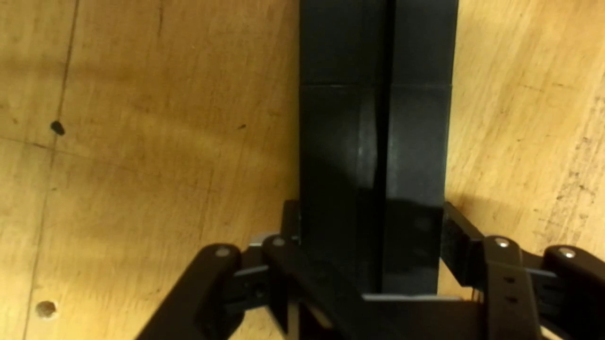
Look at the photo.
### What distance separates the grooved black bar at column 345, row 156 from the camera in metres?
Roughly 0.148 meters.

### Looking at this photo, what's the depth of point column 151, row 285 in metres?
Roughly 0.171 meters.

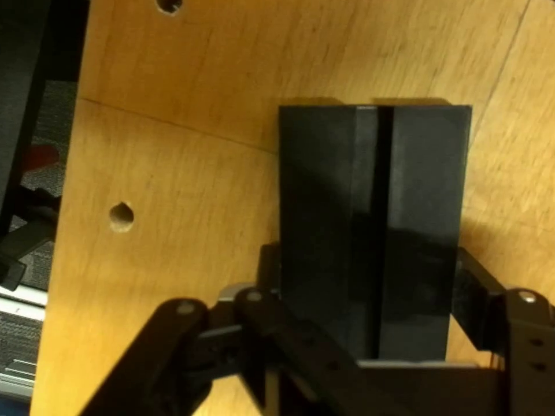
### What distance separates point column 95, row 160 from the camera in metres?
Roughly 0.160 meters.

### Looking at this photo, what's the depth of the grooved black bar at column 425, row 174 in metres?
Roughly 0.143 meters.

